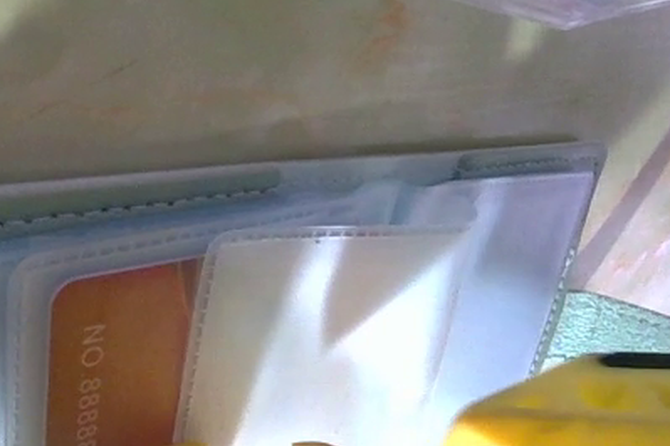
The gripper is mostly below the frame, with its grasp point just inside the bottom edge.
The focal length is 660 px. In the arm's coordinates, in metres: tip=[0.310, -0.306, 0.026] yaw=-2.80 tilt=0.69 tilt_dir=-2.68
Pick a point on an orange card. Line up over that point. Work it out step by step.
Orange card: pixel (116, 379)
Where the gripper would land: (240, 425)
Error right in the image ≈ -0.018 m
Error up in the image ≈ 0.017 m
Image right, in the arm's axes = (cos(yaw), sin(yaw)) = (cos(-2.80), sin(-2.80)) = (-0.942, -0.335)
Image up, in the arm's axes = (-sin(yaw), cos(yaw)) = (0.335, -0.942)
Move = error right · image right + error up · image up = -0.018 · (-0.942, -0.335) + 0.017 · (0.335, -0.942) = (0.023, -0.010) m
New position = tip + move = (0.310, -0.306) + (0.023, -0.010) = (0.333, -0.316) m
Distance to move = √(0.023² + (-0.010)²) = 0.025 m
Lined up to begin with (within 0.02 m)? 0.025 ≥ 0.02, so no
